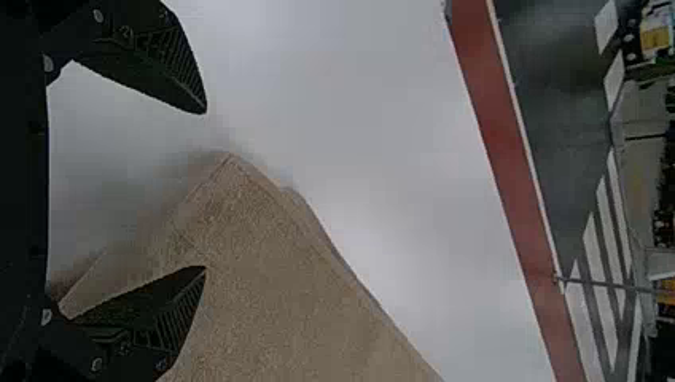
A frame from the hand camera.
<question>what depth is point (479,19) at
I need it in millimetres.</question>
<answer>2364 mm.</answer>
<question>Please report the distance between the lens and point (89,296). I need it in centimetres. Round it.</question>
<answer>18 cm.</answer>
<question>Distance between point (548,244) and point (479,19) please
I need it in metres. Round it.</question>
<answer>2.01 m.</answer>
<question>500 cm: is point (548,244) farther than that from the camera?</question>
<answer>No.</answer>
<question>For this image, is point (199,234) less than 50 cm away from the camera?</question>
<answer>Yes.</answer>
